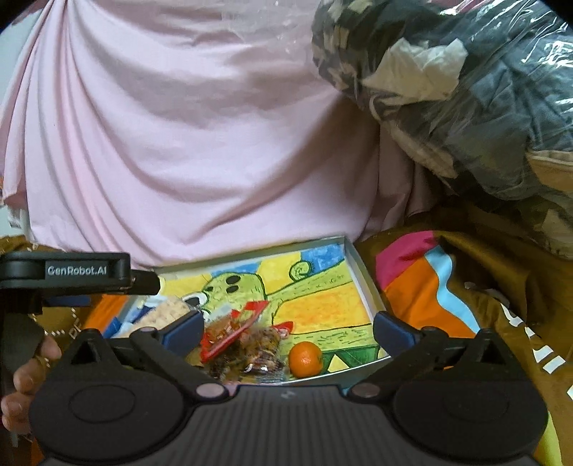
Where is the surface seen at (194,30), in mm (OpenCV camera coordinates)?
(-182, -427, 361)

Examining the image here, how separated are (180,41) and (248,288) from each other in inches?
19.49

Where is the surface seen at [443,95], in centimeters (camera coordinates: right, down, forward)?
(14.6, -14.5, 18.8)

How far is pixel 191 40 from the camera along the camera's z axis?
0.374m

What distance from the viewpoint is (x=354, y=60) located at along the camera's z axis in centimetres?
21.6

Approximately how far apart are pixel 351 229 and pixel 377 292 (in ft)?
0.534

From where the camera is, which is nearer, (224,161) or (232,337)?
(232,337)

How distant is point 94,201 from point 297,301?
1.363 ft

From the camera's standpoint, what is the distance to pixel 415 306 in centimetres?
23.8

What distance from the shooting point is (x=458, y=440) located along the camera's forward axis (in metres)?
0.033

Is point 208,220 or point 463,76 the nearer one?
point 463,76

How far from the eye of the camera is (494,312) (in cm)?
21.6

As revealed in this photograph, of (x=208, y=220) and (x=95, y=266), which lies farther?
(x=208, y=220)

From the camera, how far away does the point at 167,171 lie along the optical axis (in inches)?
15.97

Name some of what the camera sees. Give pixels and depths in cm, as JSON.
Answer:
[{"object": "tray", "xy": [365, 286], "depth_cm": 31.8}, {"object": "mandarin", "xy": [306, 358], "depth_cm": 22.0}]

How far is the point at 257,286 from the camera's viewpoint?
389 mm

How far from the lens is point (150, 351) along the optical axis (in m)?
0.070

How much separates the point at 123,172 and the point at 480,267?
0.571m
